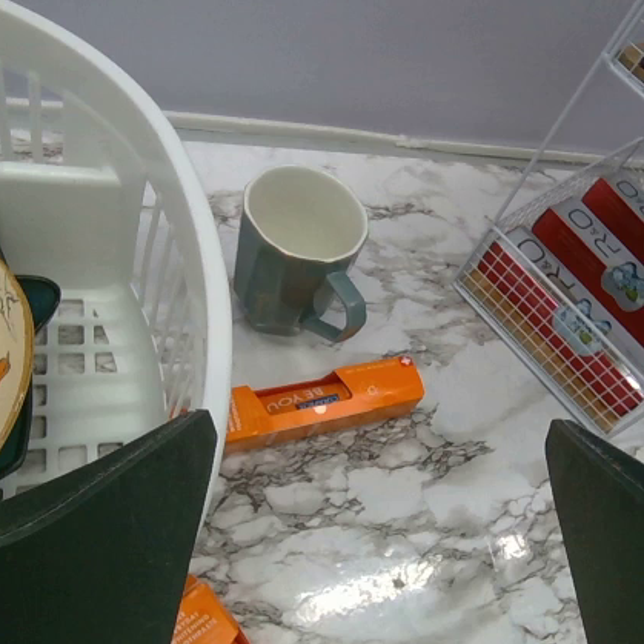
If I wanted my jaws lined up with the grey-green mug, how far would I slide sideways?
61 mm left

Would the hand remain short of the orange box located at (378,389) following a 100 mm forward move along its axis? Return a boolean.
True

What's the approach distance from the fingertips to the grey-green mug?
253 mm

